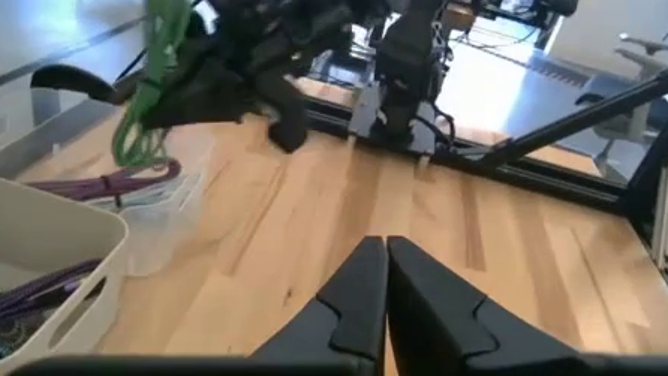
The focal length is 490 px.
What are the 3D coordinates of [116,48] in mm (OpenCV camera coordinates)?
(-1290, -827, 2869)

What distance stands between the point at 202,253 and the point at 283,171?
17.7 cm

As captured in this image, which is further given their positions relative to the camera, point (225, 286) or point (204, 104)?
point (225, 286)

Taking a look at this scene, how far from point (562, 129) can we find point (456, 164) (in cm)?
14.7

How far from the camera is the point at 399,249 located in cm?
9.8

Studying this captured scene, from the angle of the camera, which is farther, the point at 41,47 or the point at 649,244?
the point at 41,47

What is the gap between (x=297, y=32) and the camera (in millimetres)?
395

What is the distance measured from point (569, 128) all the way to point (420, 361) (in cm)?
63.6

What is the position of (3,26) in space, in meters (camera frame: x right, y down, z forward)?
(-1.918, -0.941, 2.809)

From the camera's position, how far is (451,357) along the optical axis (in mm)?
62

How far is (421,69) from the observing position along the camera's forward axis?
2.067ft

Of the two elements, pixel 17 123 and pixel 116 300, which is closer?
pixel 116 300

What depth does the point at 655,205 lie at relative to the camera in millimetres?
645

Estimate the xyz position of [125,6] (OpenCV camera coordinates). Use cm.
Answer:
(-152.4, -132.5, 352.4)

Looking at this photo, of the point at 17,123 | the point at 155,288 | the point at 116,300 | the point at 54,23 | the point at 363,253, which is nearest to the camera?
the point at 363,253

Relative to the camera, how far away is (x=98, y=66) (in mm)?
2636

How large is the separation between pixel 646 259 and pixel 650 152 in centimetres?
14.6

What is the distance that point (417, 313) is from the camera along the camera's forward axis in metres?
0.08

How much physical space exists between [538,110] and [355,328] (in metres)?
3.56

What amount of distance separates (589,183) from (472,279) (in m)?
0.33

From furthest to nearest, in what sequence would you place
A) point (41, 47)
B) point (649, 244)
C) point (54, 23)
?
point (54, 23) → point (41, 47) → point (649, 244)

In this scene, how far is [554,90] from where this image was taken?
372.5cm

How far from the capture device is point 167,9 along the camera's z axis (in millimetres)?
353
